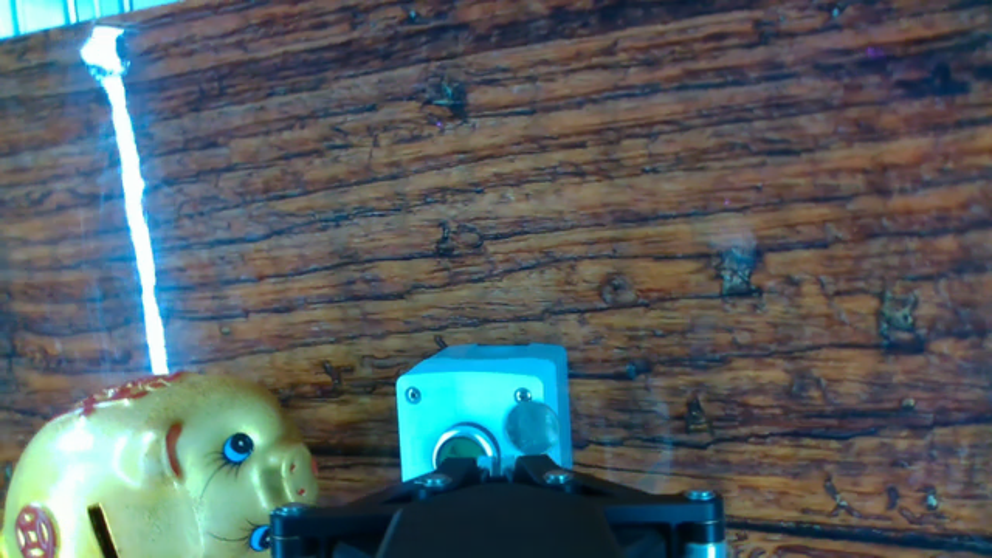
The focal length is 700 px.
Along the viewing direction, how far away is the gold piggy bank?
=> 0.325 metres.
